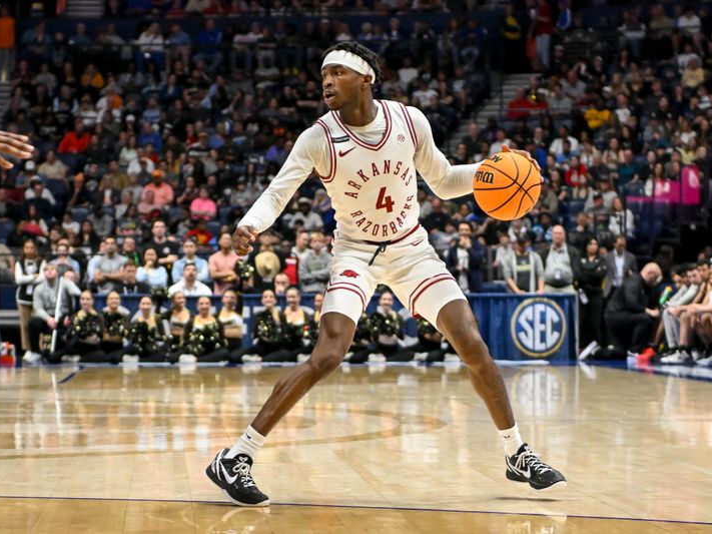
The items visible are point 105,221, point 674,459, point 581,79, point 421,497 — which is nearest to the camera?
point 421,497

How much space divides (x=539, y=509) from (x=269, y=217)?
2080mm

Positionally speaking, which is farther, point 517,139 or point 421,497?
point 517,139

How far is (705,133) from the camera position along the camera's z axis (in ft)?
71.3

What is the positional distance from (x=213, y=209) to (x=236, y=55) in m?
6.45

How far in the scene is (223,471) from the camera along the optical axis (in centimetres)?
615

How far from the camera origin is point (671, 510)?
229 inches

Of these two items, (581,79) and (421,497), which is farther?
(581,79)

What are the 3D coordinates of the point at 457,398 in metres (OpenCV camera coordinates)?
(1.02, 1.32, 11.91)

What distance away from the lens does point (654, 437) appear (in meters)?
8.70

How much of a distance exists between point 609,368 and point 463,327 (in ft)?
33.5

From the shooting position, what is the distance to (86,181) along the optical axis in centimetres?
2298

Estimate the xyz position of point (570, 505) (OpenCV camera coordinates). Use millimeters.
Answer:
(1080, 1201, 5977)

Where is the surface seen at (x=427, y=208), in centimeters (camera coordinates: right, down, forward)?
(125, -102, 2092)

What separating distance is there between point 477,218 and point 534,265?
3041mm

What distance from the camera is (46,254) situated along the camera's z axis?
19109 millimetres

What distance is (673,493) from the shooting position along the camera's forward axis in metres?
6.30

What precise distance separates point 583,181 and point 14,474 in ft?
52.0

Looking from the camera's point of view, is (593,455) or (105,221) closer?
(593,455)

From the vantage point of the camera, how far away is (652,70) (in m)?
25.2

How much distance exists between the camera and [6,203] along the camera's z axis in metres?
22.3

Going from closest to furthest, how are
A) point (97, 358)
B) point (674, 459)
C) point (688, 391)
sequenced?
point (674, 459)
point (688, 391)
point (97, 358)

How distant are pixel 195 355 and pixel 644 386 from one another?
698 centimetres
